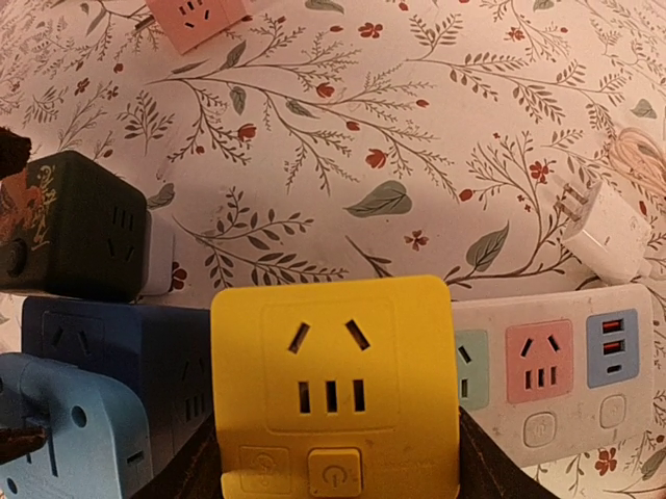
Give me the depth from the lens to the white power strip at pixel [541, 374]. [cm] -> Around 12.5 cm
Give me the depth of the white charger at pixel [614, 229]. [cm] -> Around 14.4 cm
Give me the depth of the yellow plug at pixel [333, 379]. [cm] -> Around 7.7 cm
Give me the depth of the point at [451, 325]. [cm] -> Around 7.8 cm
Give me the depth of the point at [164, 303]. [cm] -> Around 18.0 cm
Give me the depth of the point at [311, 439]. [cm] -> Around 7.3 cm
